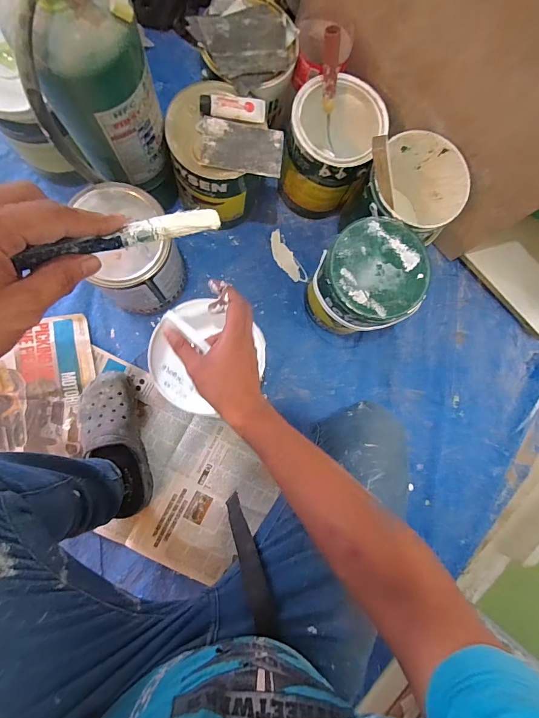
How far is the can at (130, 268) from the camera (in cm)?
65.0
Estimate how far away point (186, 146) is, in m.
0.607
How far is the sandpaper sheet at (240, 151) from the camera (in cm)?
59.2
